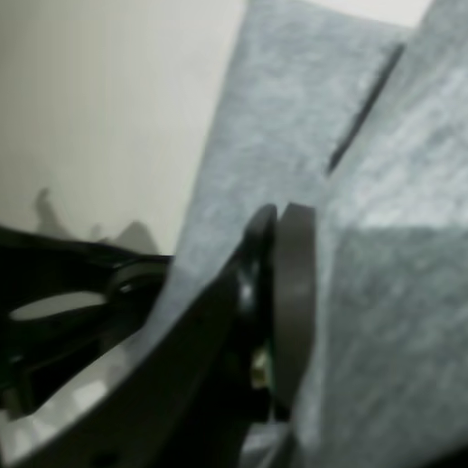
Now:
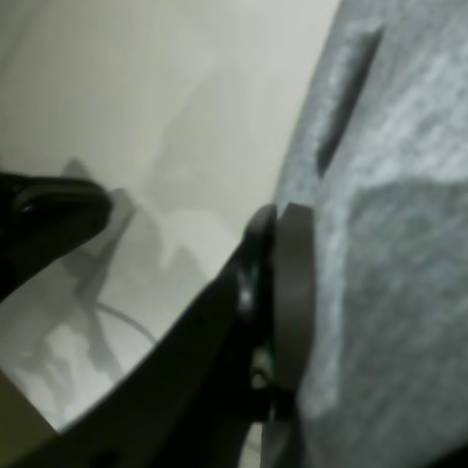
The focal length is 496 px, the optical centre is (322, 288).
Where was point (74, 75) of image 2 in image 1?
[10, 131]
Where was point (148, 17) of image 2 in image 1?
[76, 80]
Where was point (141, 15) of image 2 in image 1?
[70, 78]
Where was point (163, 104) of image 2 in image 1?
[91, 154]
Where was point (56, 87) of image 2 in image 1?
out of view
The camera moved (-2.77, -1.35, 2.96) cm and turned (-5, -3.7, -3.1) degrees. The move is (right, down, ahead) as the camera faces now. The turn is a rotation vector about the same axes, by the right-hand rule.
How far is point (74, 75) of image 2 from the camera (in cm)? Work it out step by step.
In image 1: (10, 131)
Lens distortion: small
With the camera's turn undone = (10, 131) rotated by (5, 3.7, 3.1) degrees = (54, 73)
Parallax in x = 54 - 74 = -20 px
Pixels from centre = 54 - 322 = -268 px
Depth = (focal length * move right - pixels from centre * move ahead) / parallax = (496 * (-2.77) - (-268) * 2.96) / (-20) = (-1373.92 - (-793.28)) / (-20) = -580.64 / (-20) = 29.0 cm
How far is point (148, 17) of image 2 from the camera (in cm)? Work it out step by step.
In image 1: (76, 80)
Lens distortion: small
With the camera's turn undone = (76, 80) rotated by (5, 3.7, 3.1) degrees = (118, 22)
Parallax in x = 118 - 148 = -30 px
Pixels from centre = 118 - 322 = -204 px
Depth = (focal length * move right - pixels from centre * move ahead) / parallax = (496 * (-2.77) - (-204) * 2.96) / (-30) = (-1373.92 - (-603.84)) / (-30) = -770.08 / (-30) = 25.7 cm
